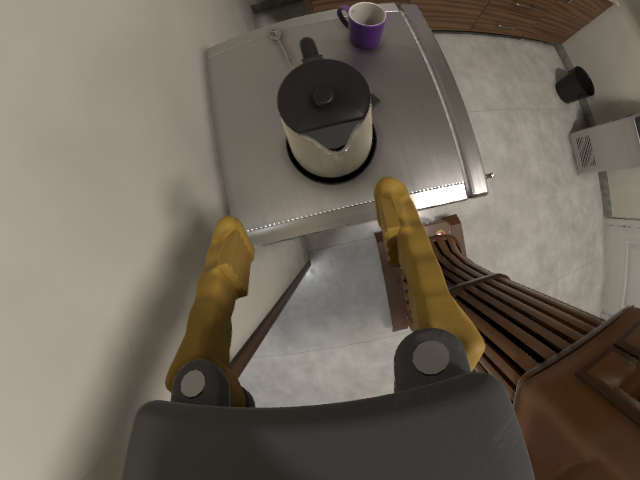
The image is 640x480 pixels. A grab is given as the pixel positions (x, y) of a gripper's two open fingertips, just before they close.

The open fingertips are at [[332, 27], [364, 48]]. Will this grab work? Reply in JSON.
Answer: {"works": false, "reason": "misses"}

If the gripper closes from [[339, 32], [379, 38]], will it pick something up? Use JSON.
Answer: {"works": false, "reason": "slips"}

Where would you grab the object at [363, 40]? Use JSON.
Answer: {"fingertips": [[345, 29], [385, 34]]}

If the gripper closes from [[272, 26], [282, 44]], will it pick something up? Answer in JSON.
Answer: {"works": false, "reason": "blocked"}

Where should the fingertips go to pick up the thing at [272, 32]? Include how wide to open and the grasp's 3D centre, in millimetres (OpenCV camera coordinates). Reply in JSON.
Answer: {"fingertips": [[264, 44], [288, 28]], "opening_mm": 72, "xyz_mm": [-104, -493, 476]}

